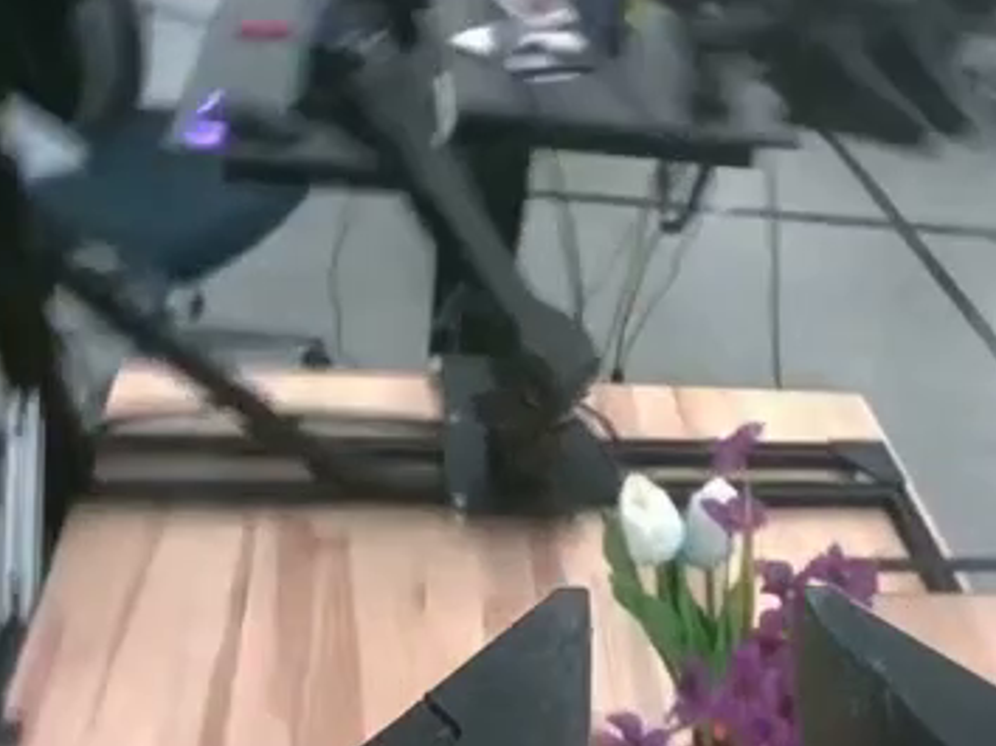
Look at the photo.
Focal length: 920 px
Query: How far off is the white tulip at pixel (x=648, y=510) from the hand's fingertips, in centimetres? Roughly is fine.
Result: 33
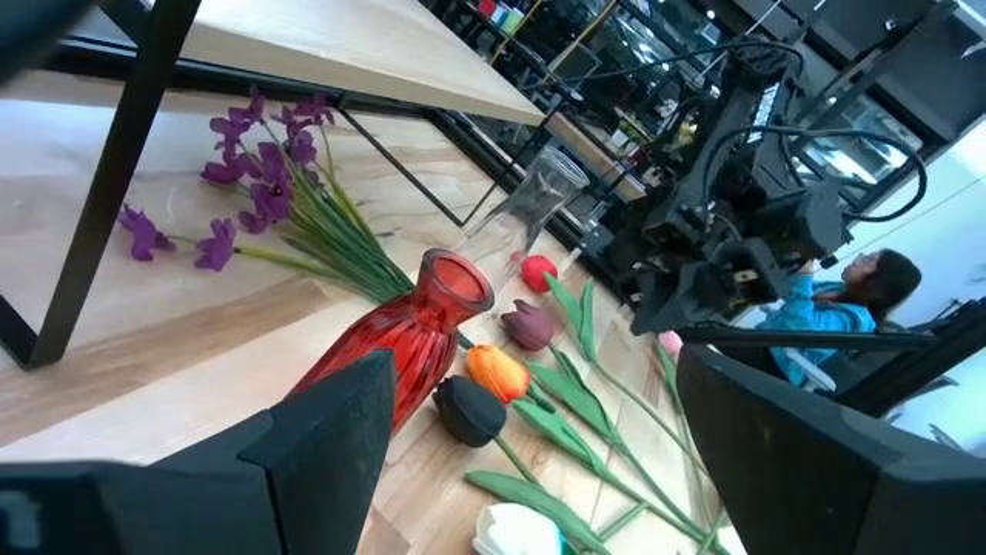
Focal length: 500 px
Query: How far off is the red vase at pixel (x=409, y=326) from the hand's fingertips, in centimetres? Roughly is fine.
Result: 12
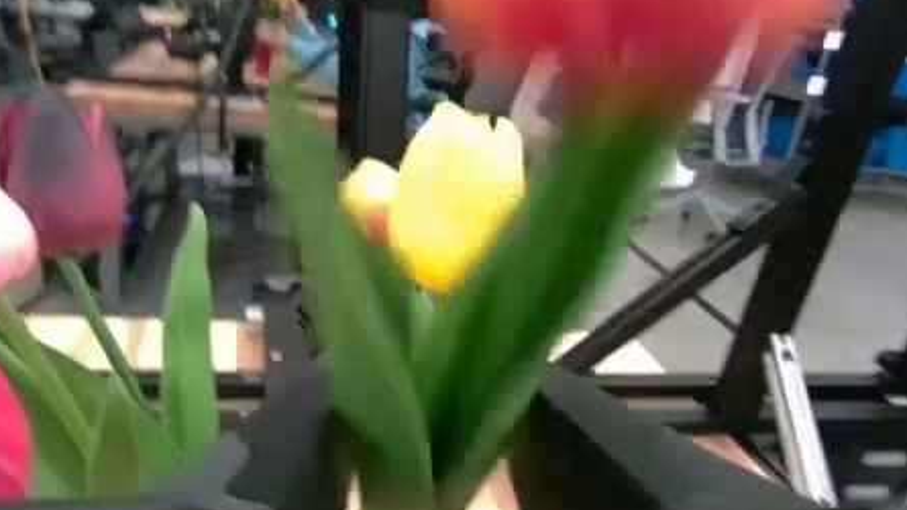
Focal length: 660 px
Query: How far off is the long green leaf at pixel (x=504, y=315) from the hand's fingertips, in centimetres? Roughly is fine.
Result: 3
